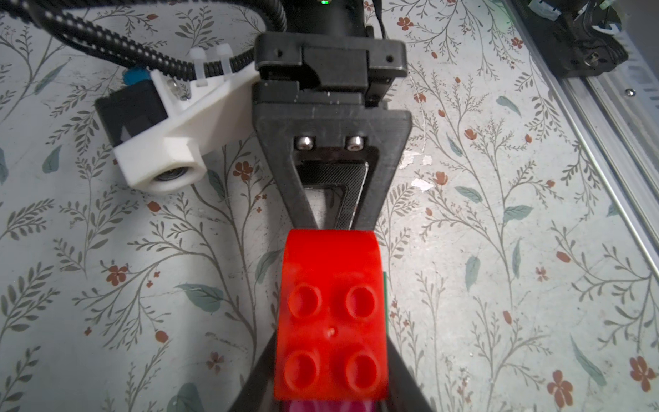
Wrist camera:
So how far away from us is point column 293, row 212 in this picture? A rough figure will do. Use a full sentence. Seen from the camera, point column 293, row 212 lies at a depth of 113 mm.
am i right that point column 173, row 260 is further from camera than point column 392, row 166 yes
Tell me: point column 77, row 189 or point column 598, row 209, which is nearer the camera? Use a full sentence. Between point column 77, row 189 and point column 598, row 209, the one closer to the camera is point column 77, row 189.
Determine the distance from point column 598, row 209 to point column 173, row 260. A rough figure will do. Use a full sentence. Taking depth into account, point column 598, row 209 and point column 173, row 260 are 344 mm apart.
how far away is point column 77, row 189 from point column 392, row 166
A rough figure will do. Use a full sentence. The actual distance between point column 392, row 166 and point column 77, row 189 is close to 227 mm.
Where along the depth axis is point column 219, row 133, counting from the camera? A rough figure will do. Use a full sentence. The estimated depth of point column 219, row 133 from the camera is 137 mm.
How far back from the lens is point column 593, row 37? A rough figure will do. Use a full sentence. In this image, the depth of point column 593, row 37 is roughly 263 mm.
